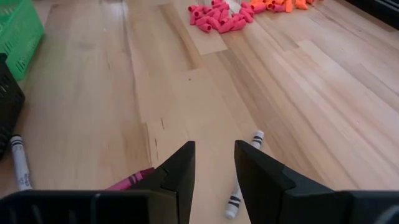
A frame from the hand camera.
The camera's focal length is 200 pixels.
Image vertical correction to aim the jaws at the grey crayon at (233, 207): Down.
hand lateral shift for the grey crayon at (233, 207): Right: 0.017 metres.
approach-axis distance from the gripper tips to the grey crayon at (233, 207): 0.025 metres.
